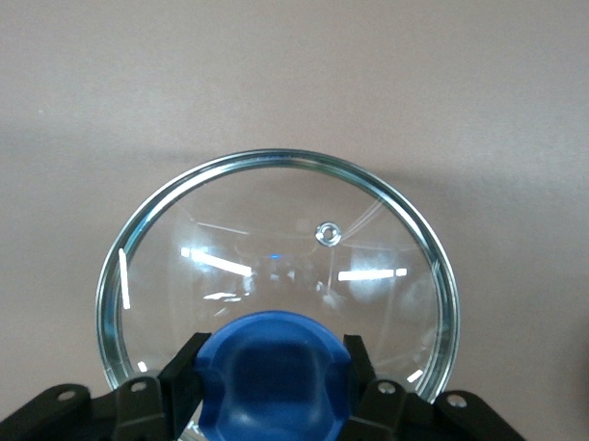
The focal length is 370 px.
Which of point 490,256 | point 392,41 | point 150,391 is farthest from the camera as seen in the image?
point 490,256

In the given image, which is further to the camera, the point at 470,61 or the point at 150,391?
the point at 470,61

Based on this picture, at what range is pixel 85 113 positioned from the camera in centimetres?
28.5

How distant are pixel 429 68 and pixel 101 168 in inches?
10.32

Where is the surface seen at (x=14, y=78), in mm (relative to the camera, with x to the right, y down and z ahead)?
(-209, -106, 281)

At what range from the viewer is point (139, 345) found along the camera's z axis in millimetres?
260

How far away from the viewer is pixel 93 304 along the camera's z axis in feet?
1.024

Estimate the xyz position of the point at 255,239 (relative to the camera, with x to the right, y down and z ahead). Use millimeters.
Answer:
(-28, 14, 277)

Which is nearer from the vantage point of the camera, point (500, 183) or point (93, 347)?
point (500, 183)

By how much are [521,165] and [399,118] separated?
0.340ft

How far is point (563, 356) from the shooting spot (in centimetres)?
31.7

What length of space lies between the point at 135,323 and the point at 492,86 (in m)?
0.310

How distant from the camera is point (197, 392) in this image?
13.7cm

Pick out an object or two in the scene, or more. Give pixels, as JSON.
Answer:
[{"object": "glass lid", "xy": [278, 240]}]

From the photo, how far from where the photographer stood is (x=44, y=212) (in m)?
0.299

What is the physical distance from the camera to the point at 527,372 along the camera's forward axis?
31.9 centimetres

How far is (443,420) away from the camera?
3.95 inches

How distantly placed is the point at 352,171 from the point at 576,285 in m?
0.255
